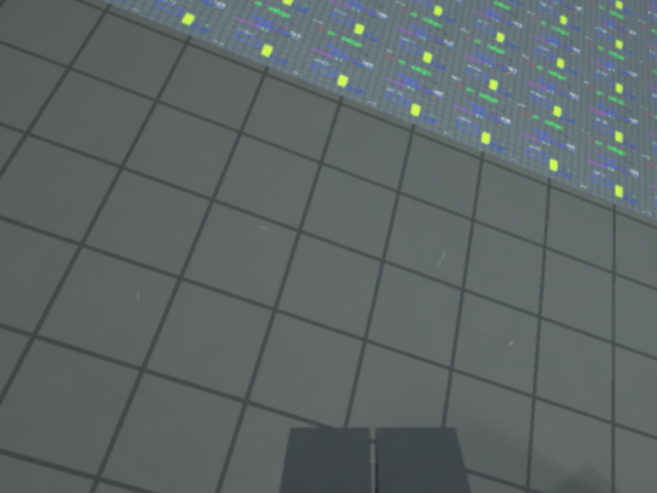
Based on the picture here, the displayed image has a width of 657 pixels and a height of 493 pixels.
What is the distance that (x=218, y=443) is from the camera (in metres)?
0.19

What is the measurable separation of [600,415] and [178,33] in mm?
212

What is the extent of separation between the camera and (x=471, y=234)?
9.94 inches

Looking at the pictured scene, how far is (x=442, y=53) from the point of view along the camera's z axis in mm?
1618

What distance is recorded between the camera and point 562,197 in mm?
275

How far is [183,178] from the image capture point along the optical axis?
0.23m

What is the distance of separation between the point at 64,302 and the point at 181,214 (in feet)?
0.15

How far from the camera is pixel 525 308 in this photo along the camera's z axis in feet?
0.80

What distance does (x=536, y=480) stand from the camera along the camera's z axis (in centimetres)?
21.3

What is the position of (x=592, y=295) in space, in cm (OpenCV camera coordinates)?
(10.3, 1.9, 25.5)

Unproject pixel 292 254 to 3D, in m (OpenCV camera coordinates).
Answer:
(-0.012, 0.003, 0.228)

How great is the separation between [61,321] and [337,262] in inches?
3.50

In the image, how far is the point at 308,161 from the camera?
24.8cm

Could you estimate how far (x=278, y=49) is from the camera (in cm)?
147.5

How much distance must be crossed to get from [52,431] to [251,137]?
0.12 metres

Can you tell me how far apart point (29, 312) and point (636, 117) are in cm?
179.9

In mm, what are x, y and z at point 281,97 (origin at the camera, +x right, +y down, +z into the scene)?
(-18, -58, 259)
